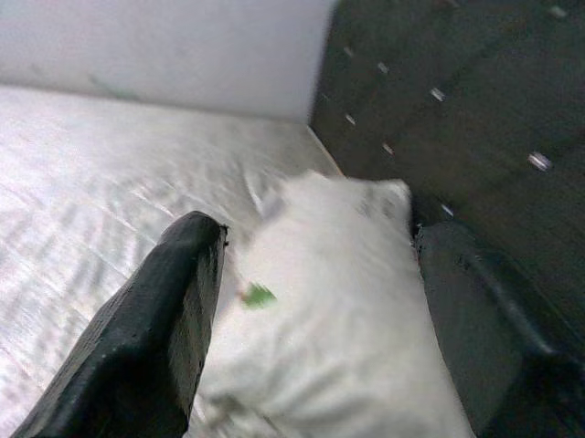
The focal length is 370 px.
**What's the distance to the point at [499, 172] from the camera position?**
60.6 cm

**distance the point at [26, 115] and the point at [328, 314]**
115.7 cm

**What's the camera depth reading for the point at [328, 314]?**
46.3 cm

